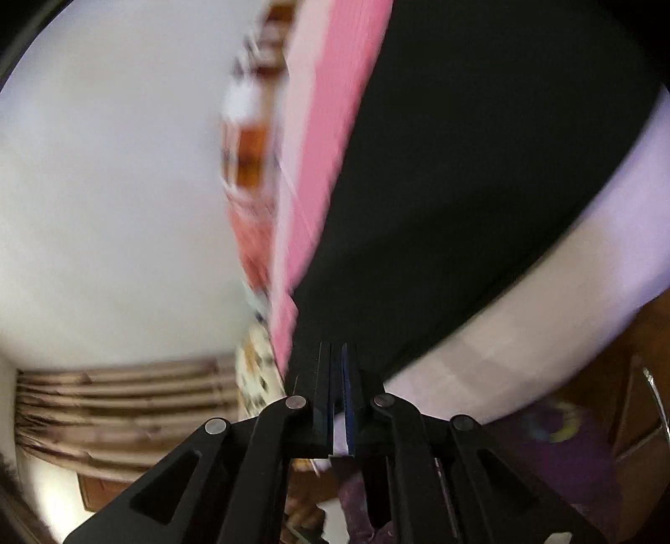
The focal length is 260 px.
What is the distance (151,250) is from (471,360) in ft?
2.998

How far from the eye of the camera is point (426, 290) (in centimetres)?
14.9

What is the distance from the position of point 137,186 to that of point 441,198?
78.4cm

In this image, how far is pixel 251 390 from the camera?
0.918m

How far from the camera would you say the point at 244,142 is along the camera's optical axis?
1.548ft

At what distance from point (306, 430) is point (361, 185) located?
0.174 m

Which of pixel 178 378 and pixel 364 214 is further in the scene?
pixel 178 378

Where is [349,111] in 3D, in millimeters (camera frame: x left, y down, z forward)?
(-15, -159, 201)

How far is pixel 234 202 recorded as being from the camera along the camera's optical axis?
0.600m

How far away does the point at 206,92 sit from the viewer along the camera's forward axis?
0.447m

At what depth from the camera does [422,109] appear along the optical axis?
11.7cm

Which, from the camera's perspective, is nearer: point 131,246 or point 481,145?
point 481,145

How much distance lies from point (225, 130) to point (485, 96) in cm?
58.1

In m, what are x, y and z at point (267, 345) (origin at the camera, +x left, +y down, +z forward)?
(0.245, 0.231, 0.916)

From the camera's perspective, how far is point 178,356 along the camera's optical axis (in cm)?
115.0

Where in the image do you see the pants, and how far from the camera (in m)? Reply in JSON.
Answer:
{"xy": [482, 176], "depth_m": 0.097}

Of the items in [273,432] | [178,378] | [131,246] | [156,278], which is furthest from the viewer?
[178,378]

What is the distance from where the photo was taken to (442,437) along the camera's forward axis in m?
0.060
